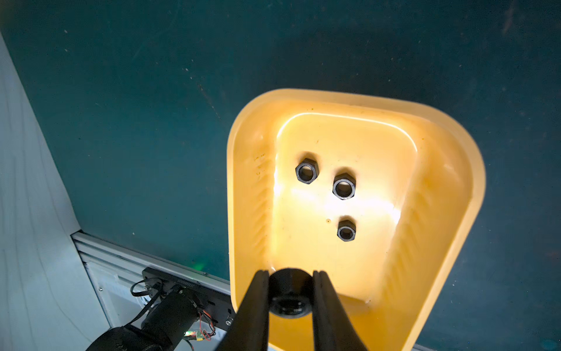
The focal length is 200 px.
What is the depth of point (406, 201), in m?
0.180
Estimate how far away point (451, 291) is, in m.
0.196
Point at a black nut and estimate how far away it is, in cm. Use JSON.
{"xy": [290, 291], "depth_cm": 7.3}
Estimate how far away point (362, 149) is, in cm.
18.0
